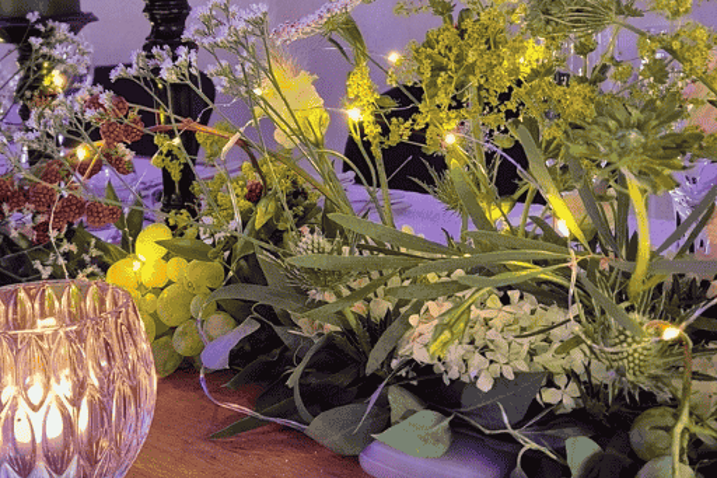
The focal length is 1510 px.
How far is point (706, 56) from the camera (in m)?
0.549
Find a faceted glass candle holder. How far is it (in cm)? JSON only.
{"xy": [42, 393], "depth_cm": 56.8}
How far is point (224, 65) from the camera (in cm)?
67.8
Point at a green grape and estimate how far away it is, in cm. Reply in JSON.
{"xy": [665, 475], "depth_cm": 53.9}
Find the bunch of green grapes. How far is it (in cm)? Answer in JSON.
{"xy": [172, 299], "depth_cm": 72.7}
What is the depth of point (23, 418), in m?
0.569
